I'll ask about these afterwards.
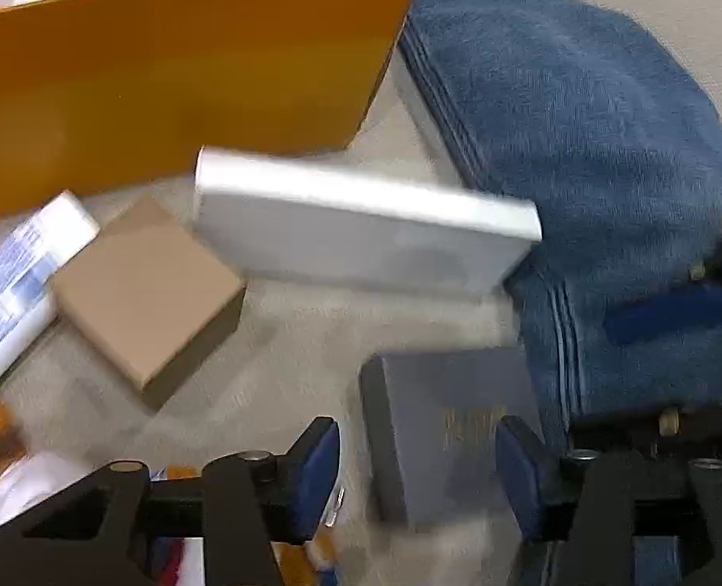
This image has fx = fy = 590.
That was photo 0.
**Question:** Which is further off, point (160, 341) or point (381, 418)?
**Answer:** Ranking point (160, 341) and point (381, 418) by depth, the farther comes out as point (381, 418).

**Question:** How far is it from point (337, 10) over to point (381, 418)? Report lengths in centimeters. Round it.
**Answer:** Point (381, 418) lies at a distance from point (337, 10) of about 16 centimetres.

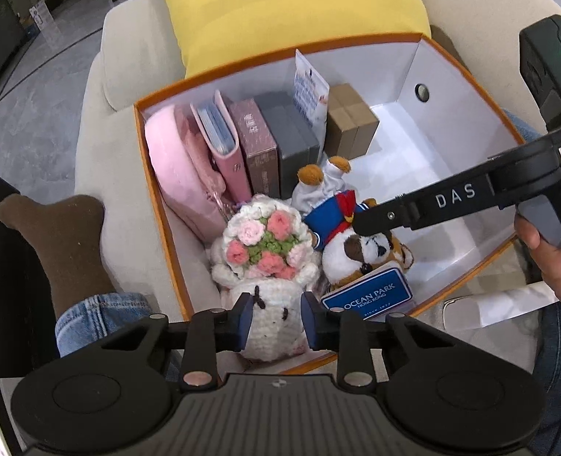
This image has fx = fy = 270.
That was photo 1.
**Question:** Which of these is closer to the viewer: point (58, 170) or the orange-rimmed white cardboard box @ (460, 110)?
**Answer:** When point (58, 170) and the orange-rimmed white cardboard box @ (460, 110) are compared by distance to the camera, the closer is the orange-rimmed white cardboard box @ (460, 110).

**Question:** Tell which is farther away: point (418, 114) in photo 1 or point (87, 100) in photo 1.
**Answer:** As for point (418, 114) in photo 1 and point (87, 100) in photo 1, the farther away is point (87, 100) in photo 1.

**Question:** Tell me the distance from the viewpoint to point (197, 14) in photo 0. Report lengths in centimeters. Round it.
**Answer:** Looking through the camera, point (197, 14) in photo 0 is about 20 centimetres away.

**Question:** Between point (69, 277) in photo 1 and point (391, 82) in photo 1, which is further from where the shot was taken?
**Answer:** Between point (391, 82) in photo 1 and point (69, 277) in photo 1, the one lying at greater depth is point (391, 82) in photo 1.

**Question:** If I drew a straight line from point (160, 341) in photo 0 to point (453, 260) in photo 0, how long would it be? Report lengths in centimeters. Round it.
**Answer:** Measured point to point, point (160, 341) in photo 0 and point (453, 260) in photo 0 are 13 centimetres apart.

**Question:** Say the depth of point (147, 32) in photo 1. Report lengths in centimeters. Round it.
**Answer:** Point (147, 32) in photo 1 appears at a camera distance of 32 centimetres.

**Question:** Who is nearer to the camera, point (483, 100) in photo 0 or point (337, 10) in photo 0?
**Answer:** Of point (483, 100) in photo 0 and point (337, 10) in photo 0, the one in front from the camera's view is point (337, 10) in photo 0.

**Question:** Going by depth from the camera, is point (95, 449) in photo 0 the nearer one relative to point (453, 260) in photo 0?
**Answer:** yes

